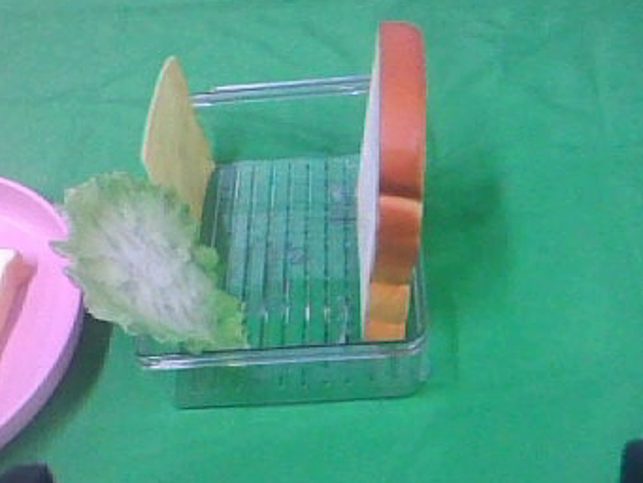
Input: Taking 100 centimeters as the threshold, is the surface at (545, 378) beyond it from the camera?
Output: No.
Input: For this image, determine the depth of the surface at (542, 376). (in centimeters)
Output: 43.6
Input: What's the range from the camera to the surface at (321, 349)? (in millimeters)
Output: 404
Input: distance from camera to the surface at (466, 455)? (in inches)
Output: 16.3
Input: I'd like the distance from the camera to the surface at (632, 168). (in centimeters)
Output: 52.1
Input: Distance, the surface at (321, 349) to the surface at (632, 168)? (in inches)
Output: 8.8
